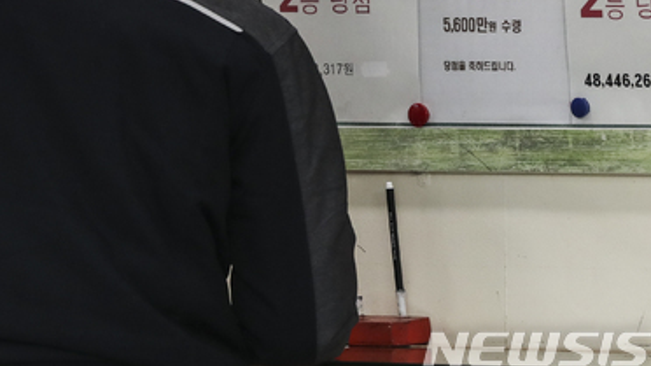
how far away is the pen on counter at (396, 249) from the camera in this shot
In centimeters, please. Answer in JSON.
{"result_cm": 199.2}
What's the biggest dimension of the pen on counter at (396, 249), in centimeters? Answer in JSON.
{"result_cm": 14.1}
